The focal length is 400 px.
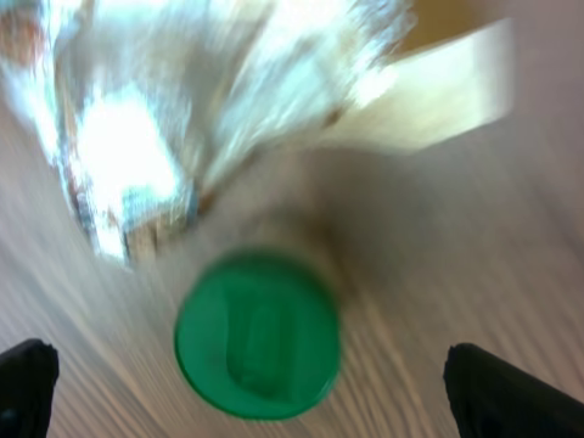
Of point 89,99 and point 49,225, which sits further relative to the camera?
point 49,225

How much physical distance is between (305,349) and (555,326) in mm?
165

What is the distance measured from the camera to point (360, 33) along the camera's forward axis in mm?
180

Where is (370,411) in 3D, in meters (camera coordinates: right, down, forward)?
(0.048, 0.120, 0.250)

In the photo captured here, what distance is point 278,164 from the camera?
219mm

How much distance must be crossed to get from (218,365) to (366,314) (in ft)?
0.368

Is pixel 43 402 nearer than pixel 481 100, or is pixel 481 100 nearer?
pixel 43 402

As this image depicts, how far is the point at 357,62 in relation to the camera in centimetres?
17.4

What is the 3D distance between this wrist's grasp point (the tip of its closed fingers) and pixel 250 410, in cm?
7.0

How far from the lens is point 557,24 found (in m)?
0.198

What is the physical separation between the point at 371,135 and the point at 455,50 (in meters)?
0.051

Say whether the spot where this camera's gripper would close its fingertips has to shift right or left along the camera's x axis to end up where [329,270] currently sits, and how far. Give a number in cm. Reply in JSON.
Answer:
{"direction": "right", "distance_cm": 2.9}

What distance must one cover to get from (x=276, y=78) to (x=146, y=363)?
195 millimetres

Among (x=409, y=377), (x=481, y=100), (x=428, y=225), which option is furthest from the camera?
(x=409, y=377)

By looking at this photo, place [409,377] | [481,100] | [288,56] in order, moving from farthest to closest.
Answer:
[409,377] → [481,100] → [288,56]

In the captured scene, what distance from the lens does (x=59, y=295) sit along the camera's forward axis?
244 mm

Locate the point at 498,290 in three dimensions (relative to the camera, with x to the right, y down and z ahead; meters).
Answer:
(0.114, 0.040, 0.228)

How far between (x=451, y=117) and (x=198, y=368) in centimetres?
16.2

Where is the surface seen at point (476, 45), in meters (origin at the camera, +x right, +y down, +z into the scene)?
(0.085, -0.081, 0.190)

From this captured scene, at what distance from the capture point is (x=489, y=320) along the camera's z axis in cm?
23.3

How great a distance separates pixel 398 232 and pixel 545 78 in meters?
0.103

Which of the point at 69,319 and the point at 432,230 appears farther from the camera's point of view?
the point at 69,319

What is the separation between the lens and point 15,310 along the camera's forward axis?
0.814 ft

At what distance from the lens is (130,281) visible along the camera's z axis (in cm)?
23.9

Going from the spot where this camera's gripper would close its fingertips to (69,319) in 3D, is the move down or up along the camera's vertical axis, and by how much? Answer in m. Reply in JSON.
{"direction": "down", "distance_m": 0.032}

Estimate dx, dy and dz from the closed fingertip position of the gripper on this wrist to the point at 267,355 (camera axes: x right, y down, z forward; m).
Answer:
(-0.001, 0.017, 0.053)

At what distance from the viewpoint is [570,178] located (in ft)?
0.700
